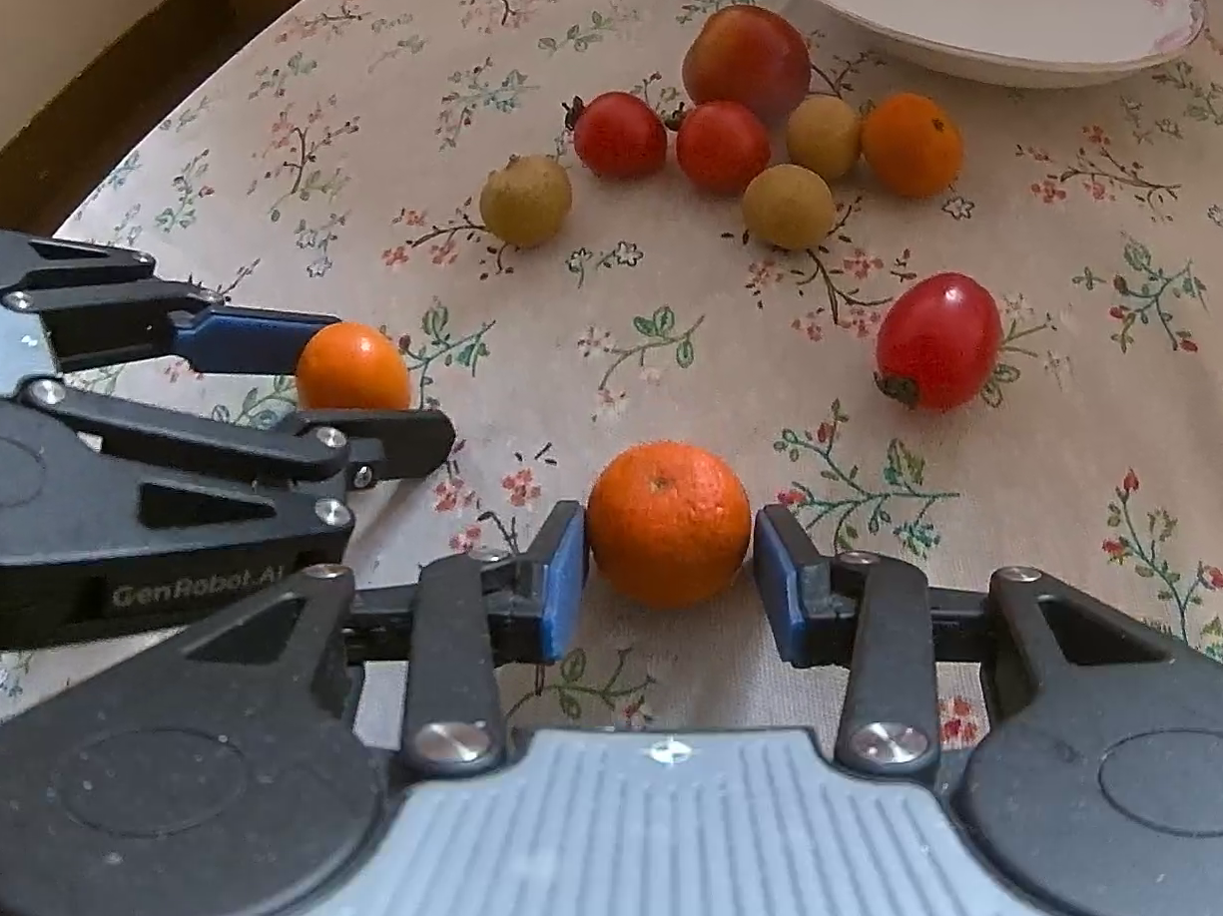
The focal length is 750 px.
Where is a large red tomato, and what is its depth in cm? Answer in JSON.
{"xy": [620, 135], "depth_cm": 23.5}
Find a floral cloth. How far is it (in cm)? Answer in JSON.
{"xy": [1213, 428], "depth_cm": 16.1}
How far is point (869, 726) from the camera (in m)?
0.061
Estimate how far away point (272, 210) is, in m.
0.269
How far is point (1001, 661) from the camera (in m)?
0.076
